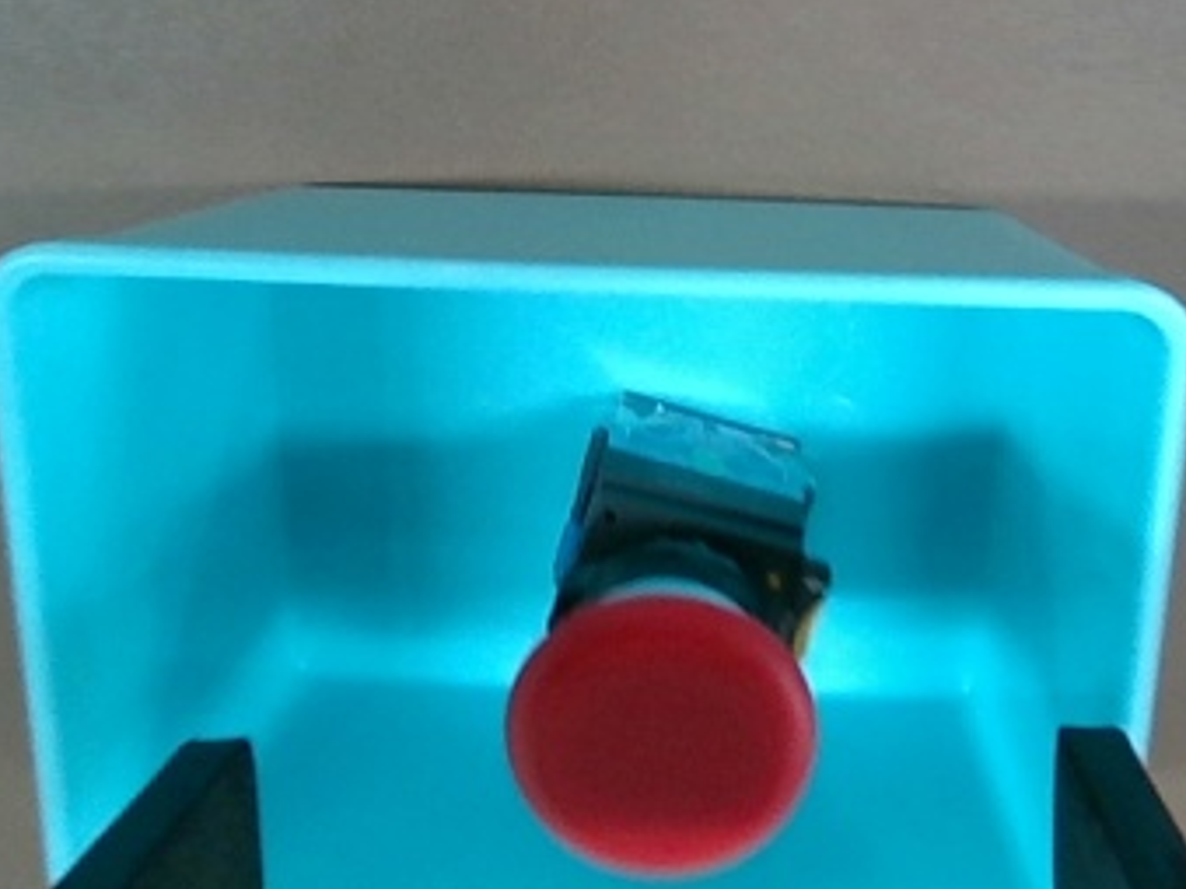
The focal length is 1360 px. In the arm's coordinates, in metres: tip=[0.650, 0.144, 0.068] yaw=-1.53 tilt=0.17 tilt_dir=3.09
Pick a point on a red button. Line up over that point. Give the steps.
Red button: pixel (662, 722)
Where the gripper would land: (664, 766)
Gap right in the picture: about 0.000 m
Gap up in the picture: about 0.010 m
Picture right, in the arm's axes = (cos(yaw), sin(yaw)) = (cos(-1.53), sin(-1.53)) = (0.041, -0.999)
Picture up, in the arm's axes = (-sin(yaw), cos(yaw)) = (0.999, 0.041)
Move = gap right * picture right + gap up * picture up = 0.000 * (0.041, -0.999) + 0.010 * (0.999, 0.041) = (0.010, 0.000) m
Target = tip + move = (0.650, 0.144) + (0.010, 0.000) = (0.660, 0.144) m
Length of the move = sqrt(0.010^2 + 0.000^2) = 0.010 m
Lined up before the move (within 0.02 m)? 0.010 < 0.02, so yes
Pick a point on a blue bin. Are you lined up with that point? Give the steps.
Blue bin: pixel (57, 558)
Where the gripper would land: (664, 766)
Gap right in the picture: about -0.075 m
Gap up in the picture: about 0.025 m
Picture right, in the arm's axes = (cos(yaw), sin(yaw)) = (cos(-1.53), sin(-1.53)) = (0.041, -0.999)
Picture up, in the arm's axes = (-sin(yaw), cos(yaw)) = (0.999, 0.041)
Move = gap right * picture right + gap up * picture up = -0.075 * (0.041, -0.999) + 0.025 * (0.999, 0.041) = (0.022, 0.076) m
Target = tip + move = (0.650, 0.144) + (0.022, 0.076) = (0.672, 0.220) m
Length of the move = sqrt(0.022^2 + 0.076^2) = 0.079 m
Lined up (within 0.02 m)? 0.079 >= 0.02, so no
